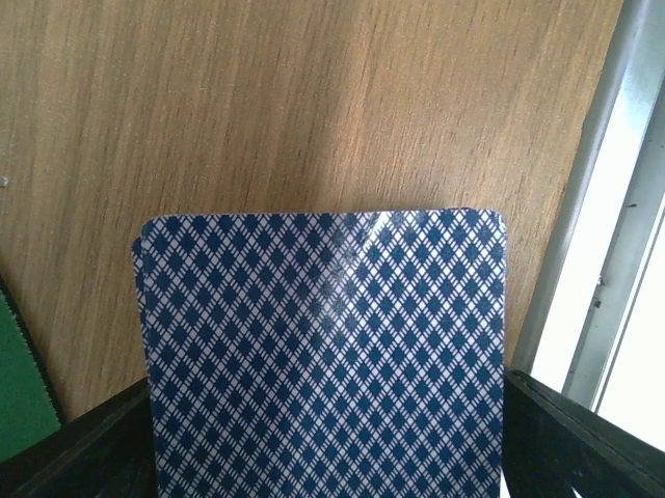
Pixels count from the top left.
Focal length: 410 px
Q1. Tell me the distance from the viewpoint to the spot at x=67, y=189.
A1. Looks like 92 millimetres.

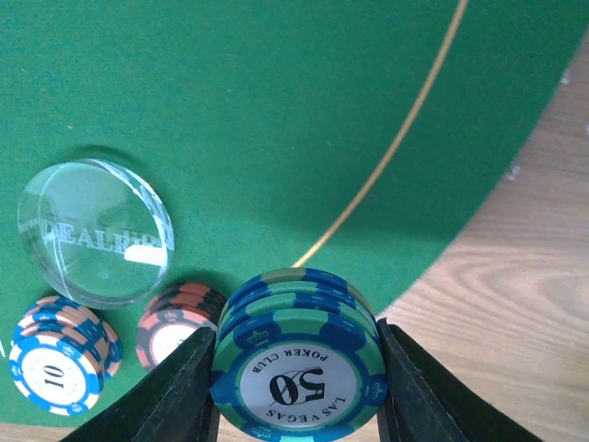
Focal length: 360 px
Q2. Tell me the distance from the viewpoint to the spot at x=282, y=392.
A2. Looks like 86 millimetres.

